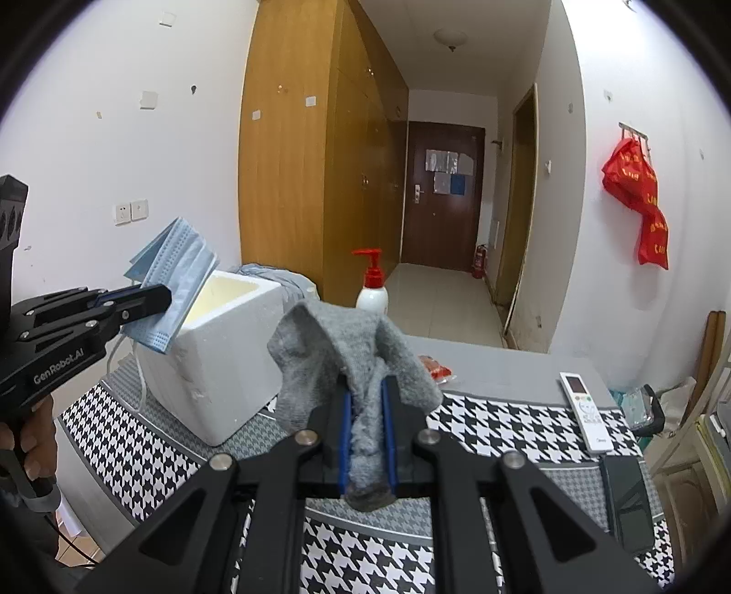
- camera-to-point [349, 77] distance (millimetres): 1275
- camera range to the grey sock at [338, 347] (millimetres): 107
- point [293, 123] distance from viewpoint (millimetres): 1223
- viewer distance to point [574, 186] (millimetres): 968
